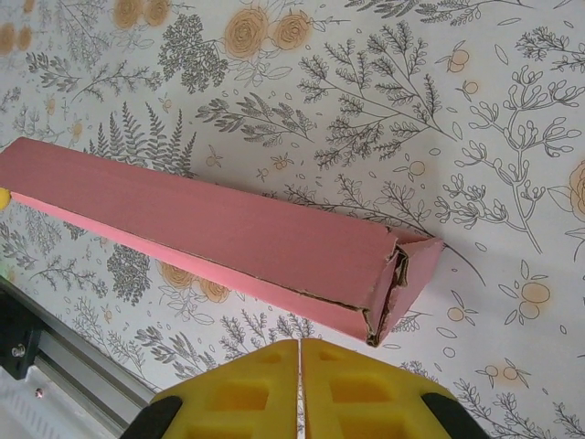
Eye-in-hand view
| camera range gap the spot at pixel (325, 199) over the spot at pixel (561, 379) | 2.4 inches. |
| more remote of the spot at pixel (547, 224) and the spot at pixel (273, 127) | The spot at pixel (273, 127). |
| nearest to cam (the spot at pixel (384, 191)|the spot at pixel (524, 316)) | The spot at pixel (524, 316). |
| point-to-point distance the spot at pixel (384, 191)–the spot at pixel (551, 302) | 4.3 inches. |
| the spot at pixel (551, 302) distance from viewpoint | 7.4 inches. |
| dist the spot at pixel (524, 316) to the spot at pixel (561, 379) | 1.4 inches. |
